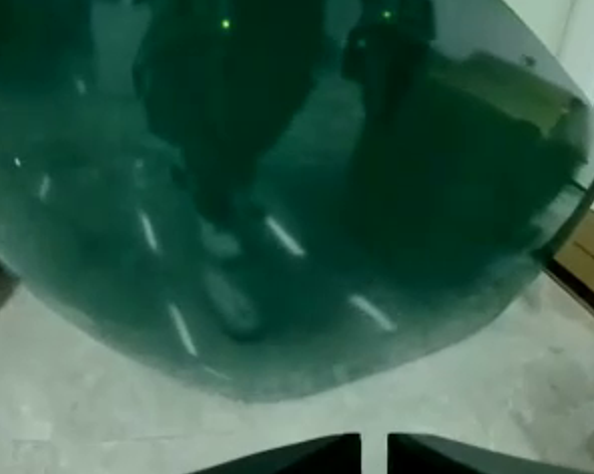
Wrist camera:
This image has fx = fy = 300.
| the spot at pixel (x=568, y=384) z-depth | 18.3 in |
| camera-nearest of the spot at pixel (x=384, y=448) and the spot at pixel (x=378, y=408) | The spot at pixel (x=384, y=448) |
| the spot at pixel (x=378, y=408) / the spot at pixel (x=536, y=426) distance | 12.8 in |
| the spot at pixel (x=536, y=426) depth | 15.1 in |
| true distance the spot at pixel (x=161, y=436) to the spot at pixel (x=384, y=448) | 13.4 in |
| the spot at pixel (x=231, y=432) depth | 16.0 in |
